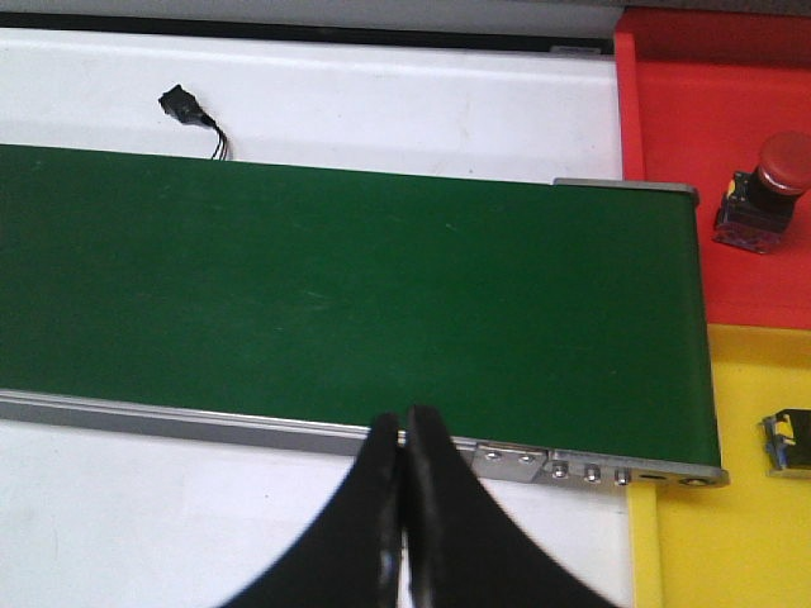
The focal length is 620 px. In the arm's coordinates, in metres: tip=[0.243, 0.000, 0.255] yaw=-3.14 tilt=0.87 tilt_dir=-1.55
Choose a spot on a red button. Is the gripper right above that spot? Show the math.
Red button: pixel (787, 151)
Where the gripper would land: (427, 577)
Offset right in the image ≈ 0.204 m
Offset up in the image ≈ 0.203 m
Image right, in the arm's axes = (cos(yaw), sin(yaw)) = (cos(-3.14), sin(-3.14)) = (-1.000, -0.002)
Image up, in the arm's axes = (-sin(yaw), cos(yaw)) = (0.002, -1.000)
Move = offset right × image right + offset up × image up = 0.204 × (-1.000, -0.002) + 0.203 × (0.002, -1.000) = (-0.204, -0.203) m
Target = tip + move = (0.243, 0.000) + (-0.204, -0.203) = (0.039, -0.203) m
Length of the move = √((-0.204)² + (-0.203)²) = 0.288 m
Lined up (within 0.02 m)? 0.288 ≥ 0.02, so no
